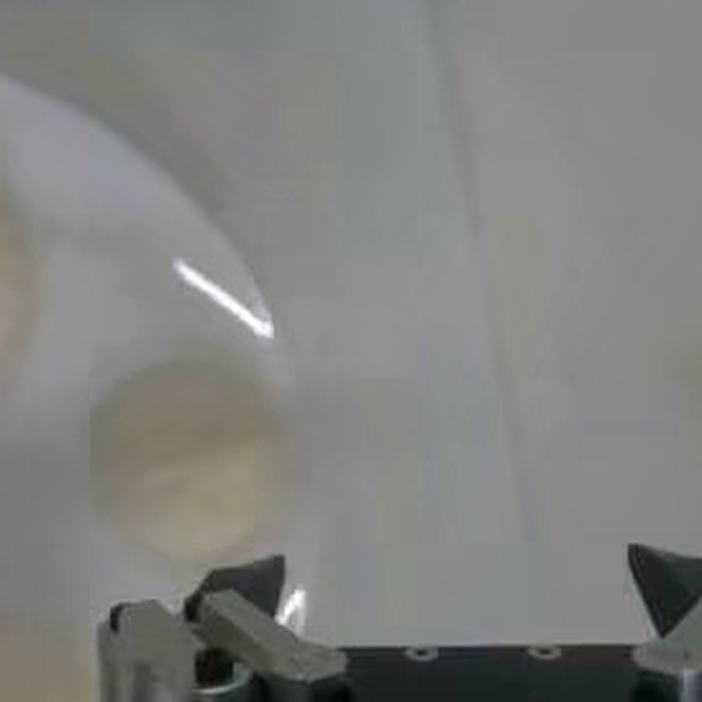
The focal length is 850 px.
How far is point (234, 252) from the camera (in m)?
0.386
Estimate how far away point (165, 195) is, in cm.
36.5
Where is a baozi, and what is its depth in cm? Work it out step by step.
Location: (183, 457)
Edges: (187, 362), (187, 562)
Size in the image = 562 - 362 = 200 px
Physical size ~ 8.6 cm
Depth = focal length * physical size / size in the image = 850 * 8.6 / 200 = 36.5 cm
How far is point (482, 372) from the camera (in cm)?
53.9
